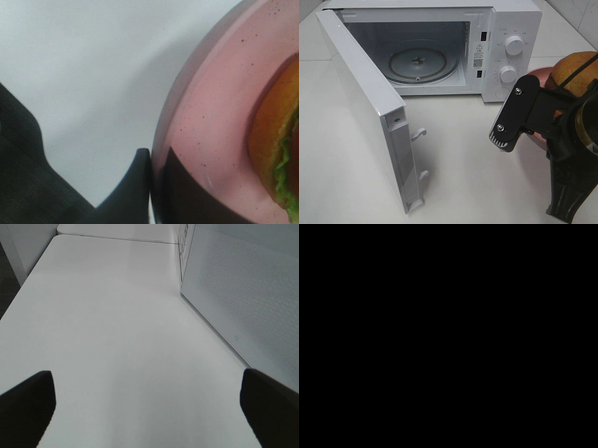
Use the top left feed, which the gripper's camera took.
Tell me: the pink round plate near (210, 116) or point (62, 147), which is nearer the camera? the pink round plate near (210, 116)
Depth estimate for point (256, 67), please. 12.9 cm
So how far away from us is point (18, 70) in this picture? 21.6 cm
how far is it the pink round plate near (210, 116) to point (172, 48) 16.6 cm
How far does point (172, 48) lie from the point of view of this shot? 27.7 cm
Depth check: is point (273, 146) in front of point (115, 77) from the camera's point of view? yes
